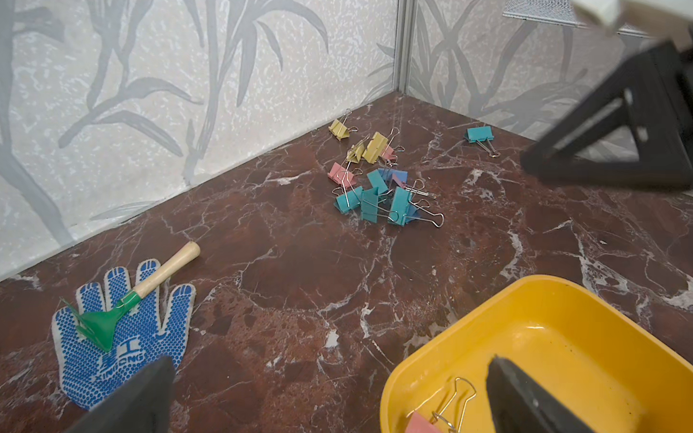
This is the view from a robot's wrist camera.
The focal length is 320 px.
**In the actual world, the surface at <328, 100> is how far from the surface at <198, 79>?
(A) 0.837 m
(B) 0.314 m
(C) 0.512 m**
(B) 0.314 m

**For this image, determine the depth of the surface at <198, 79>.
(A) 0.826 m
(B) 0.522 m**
(B) 0.522 m

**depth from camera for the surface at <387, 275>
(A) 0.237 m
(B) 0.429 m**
(B) 0.429 m

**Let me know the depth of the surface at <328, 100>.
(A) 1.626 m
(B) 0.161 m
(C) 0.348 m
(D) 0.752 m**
(D) 0.752 m

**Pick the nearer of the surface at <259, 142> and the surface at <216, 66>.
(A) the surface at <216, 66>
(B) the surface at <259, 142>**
(A) the surface at <216, 66>

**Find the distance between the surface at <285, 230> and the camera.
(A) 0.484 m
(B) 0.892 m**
(A) 0.484 m

